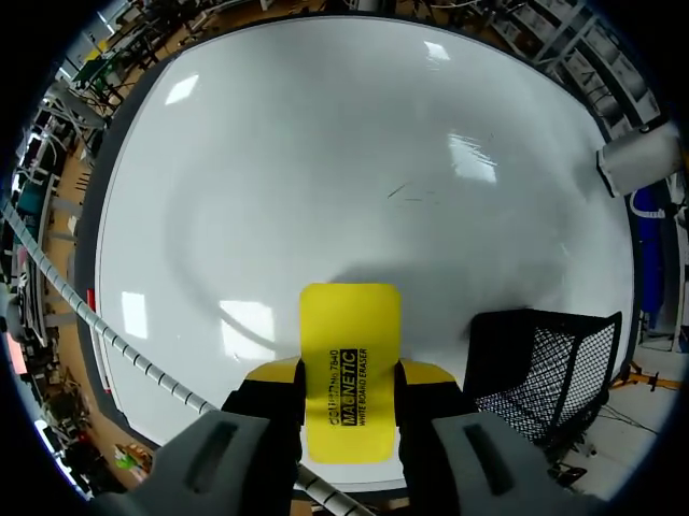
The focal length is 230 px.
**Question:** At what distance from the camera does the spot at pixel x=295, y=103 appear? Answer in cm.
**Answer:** 16.2

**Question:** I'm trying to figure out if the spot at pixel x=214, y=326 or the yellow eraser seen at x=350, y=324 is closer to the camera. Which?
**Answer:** yellow eraser seen at x=350, y=324

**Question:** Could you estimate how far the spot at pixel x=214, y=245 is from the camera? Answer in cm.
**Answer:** 14.9

